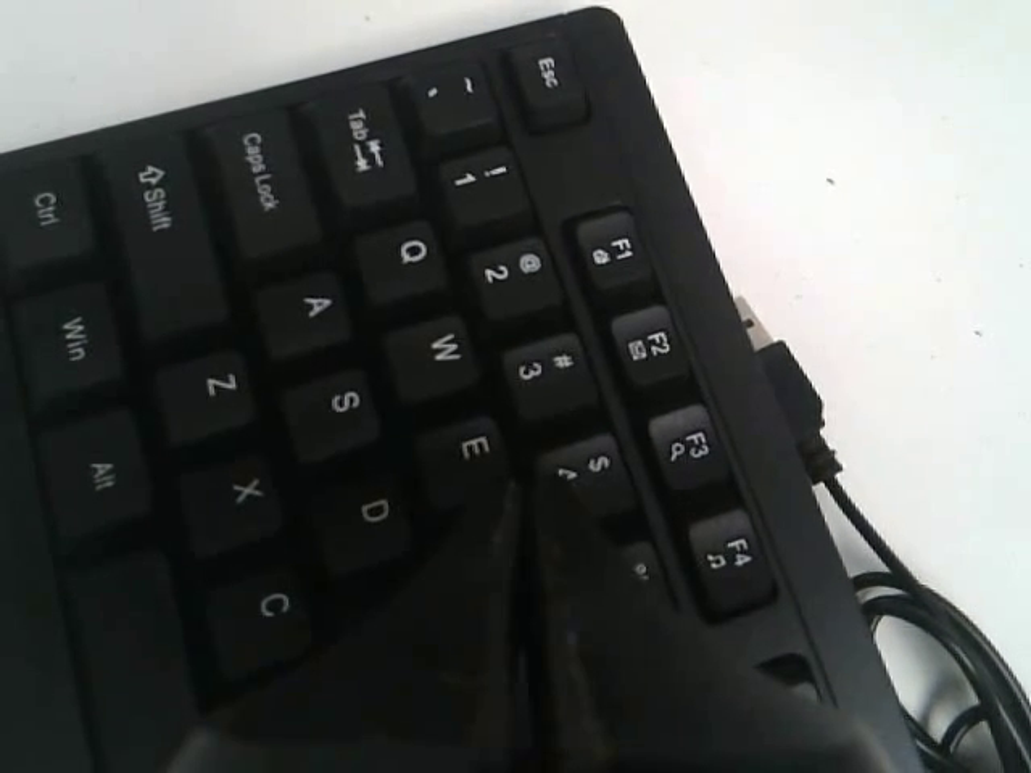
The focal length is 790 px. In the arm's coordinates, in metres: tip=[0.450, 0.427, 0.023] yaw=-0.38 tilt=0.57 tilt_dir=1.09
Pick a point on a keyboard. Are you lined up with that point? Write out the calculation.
Keyboard: at (313, 306)
Spot straight below the gripper: (516, 572)
Offset right in the picture ≈ -0.036 m
Offset up in the picture ≈ 0.045 m
Picture right, in the arm's axes = (cos(yaw), sin(yaw)) = (cos(-0.38), sin(-0.38)) = (0.929, -0.371)
Picture up, in the arm's axes = (-sin(yaw), cos(yaw)) = (0.371, 0.929)
Move = offset right * picture right + offset up * picture up = -0.036 * (0.929, -0.371) + 0.045 * (0.371, 0.929) = (-0.017, 0.055) m
Target = tip + move = (0.450, 0.427) + (-0.017, 0.055) = (0.433, 0.482) m
Length of the move = sqrt((-0.017)^2 + 0.055^2) = 0.058 m
Lined up (within 0.02 m)? 0.058 >= 0.02, so no
